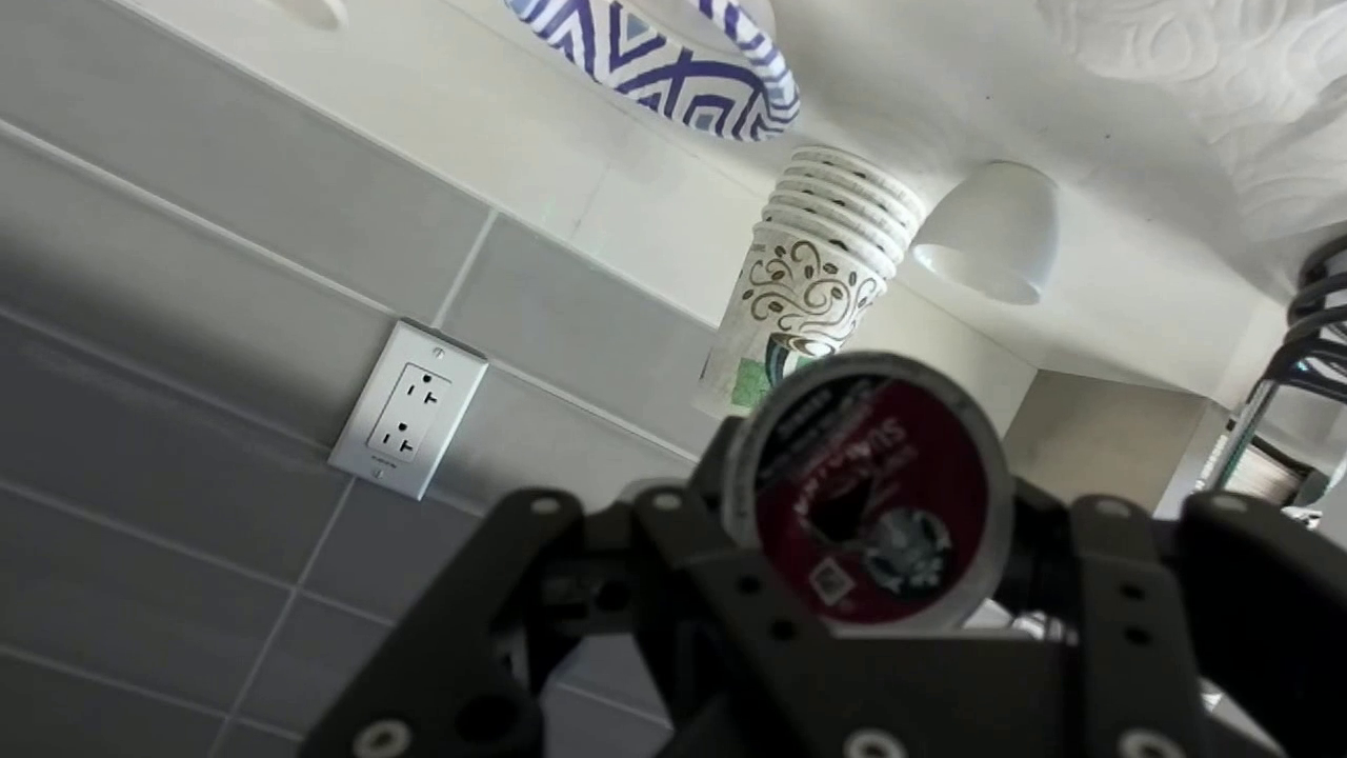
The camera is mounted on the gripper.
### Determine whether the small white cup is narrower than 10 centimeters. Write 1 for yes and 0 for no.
1

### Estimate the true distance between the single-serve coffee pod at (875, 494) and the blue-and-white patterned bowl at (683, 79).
29.4 centimeters

